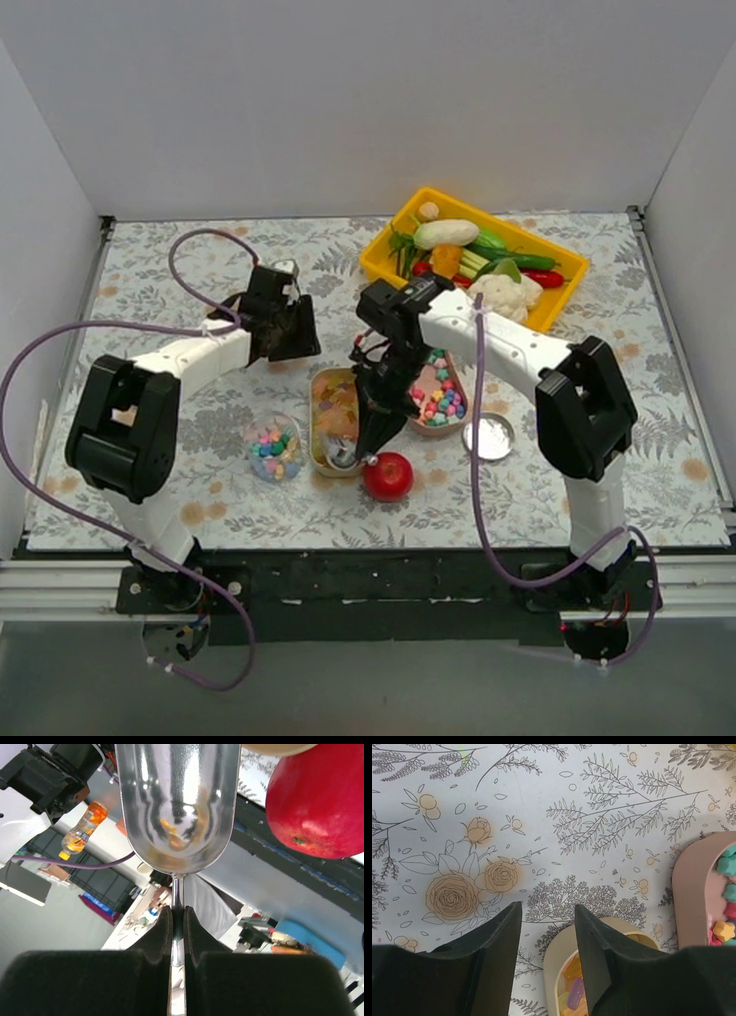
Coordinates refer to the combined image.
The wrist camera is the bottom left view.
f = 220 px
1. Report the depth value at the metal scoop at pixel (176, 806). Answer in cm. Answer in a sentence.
In camera coordinates, the metal scoop at pixel (176, 806) has a depth of 10.4 cm.
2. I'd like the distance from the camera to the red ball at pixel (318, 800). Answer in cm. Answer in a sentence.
The red ball at pixel (318, 800) appears at a camera distance of 11.6 cm.
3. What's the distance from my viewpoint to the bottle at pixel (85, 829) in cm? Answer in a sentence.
Measured from the camera, the bottle at pixel (85, 829) is 73.6 cm away.
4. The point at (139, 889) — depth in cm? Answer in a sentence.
Seen from the camera, the point at (139, 889) lies at a depth of 230.0 cm.
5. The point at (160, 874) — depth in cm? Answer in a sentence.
Seen from the camera, the point at (160, 874) lies at a depth of 106.4 cm.
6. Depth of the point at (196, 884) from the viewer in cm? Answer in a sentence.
In this image, the depth of the point at (196, 884) is roughly 109.3 cm.
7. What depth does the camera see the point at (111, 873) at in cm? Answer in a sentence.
As far as I can tell, the point at (111, 873) is 227.0 cm from the camera.
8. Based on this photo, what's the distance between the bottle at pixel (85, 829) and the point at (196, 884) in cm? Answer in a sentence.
Between the bottle at pixel (85, 829) and the point at (196, 884), the distance is 56.2 cm.
